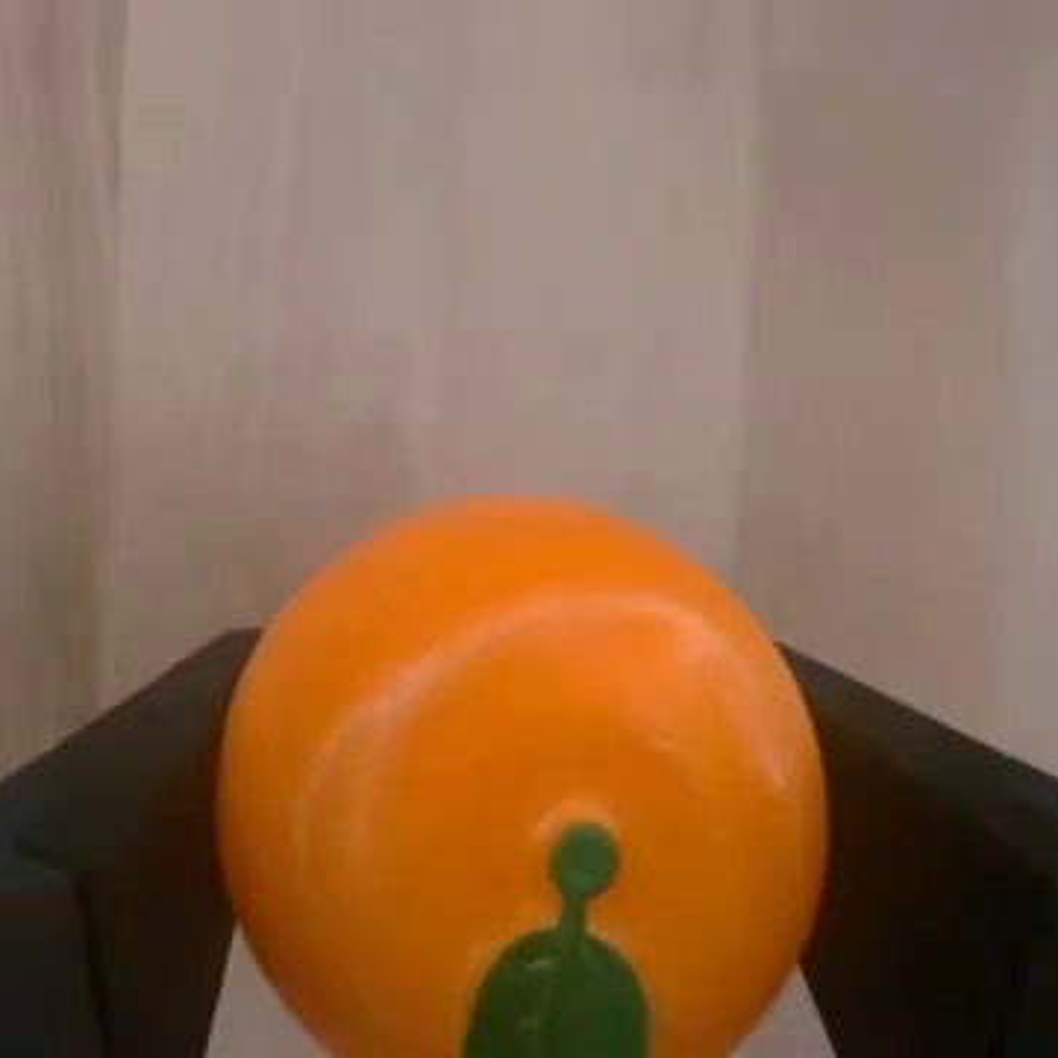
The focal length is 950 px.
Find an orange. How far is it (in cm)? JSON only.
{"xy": [515, 692], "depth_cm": 6.7}
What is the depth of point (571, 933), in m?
0.066
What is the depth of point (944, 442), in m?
0.149
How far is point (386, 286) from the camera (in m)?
0.133
